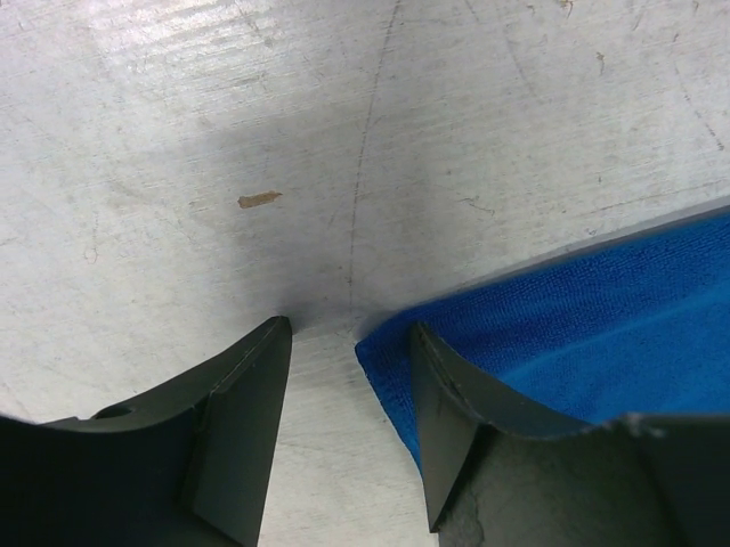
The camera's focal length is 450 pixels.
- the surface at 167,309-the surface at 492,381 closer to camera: surface at 492,381
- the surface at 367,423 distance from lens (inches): 7.1
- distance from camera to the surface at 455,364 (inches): 4.0
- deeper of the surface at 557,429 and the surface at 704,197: surface at 704,197
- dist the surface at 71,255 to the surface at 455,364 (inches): 4.6
